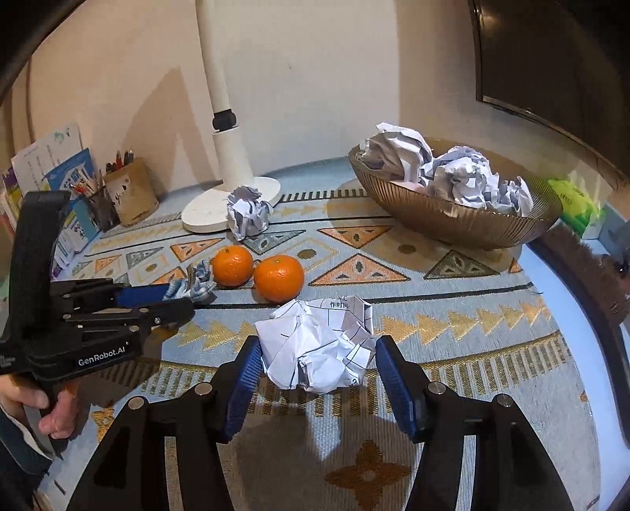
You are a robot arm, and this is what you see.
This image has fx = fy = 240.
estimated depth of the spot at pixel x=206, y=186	417 mm
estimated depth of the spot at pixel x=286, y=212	307 mm
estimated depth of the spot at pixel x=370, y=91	298 mm
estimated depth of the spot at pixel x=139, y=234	334 mm
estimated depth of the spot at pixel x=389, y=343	101 mm
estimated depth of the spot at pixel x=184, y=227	317 mm
